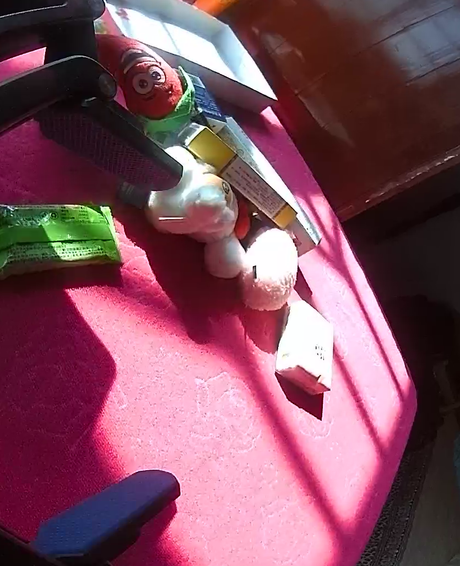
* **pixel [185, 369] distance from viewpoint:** 21.9 centimetres
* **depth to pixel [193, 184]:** 22.0 centimetres
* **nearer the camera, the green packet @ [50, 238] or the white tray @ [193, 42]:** the green packet
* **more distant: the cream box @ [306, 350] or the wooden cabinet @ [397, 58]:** the wooden cabinet
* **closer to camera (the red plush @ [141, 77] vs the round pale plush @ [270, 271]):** the red plush
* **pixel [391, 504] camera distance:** 86.5 centimetres
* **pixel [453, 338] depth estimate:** 149.1 centimetres
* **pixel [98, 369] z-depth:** 17.8 centimetres
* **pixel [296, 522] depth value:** 20.8 centimetres
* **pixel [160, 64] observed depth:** 20.9 centimetres
